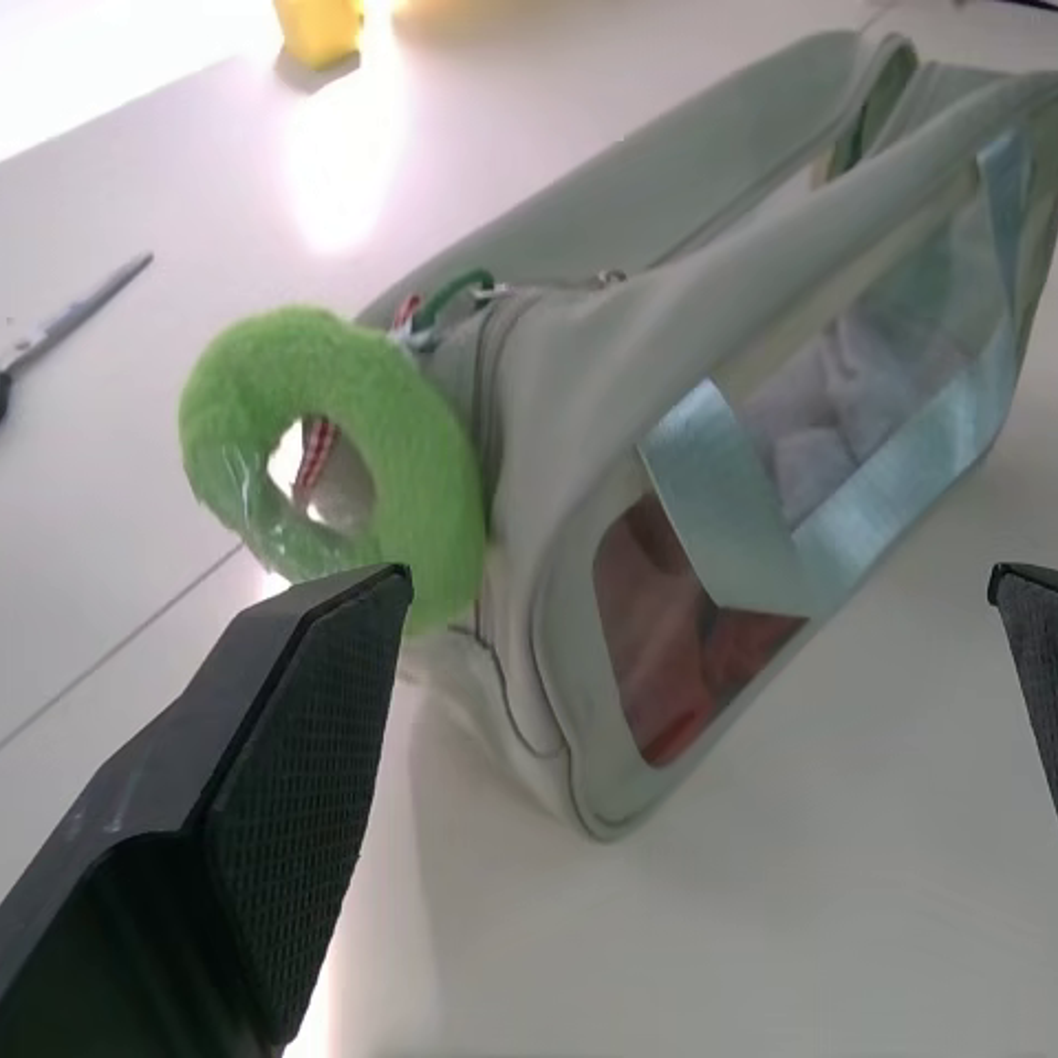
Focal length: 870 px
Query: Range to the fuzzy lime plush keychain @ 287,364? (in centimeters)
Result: 17 cm
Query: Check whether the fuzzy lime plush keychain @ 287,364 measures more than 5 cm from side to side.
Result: yes
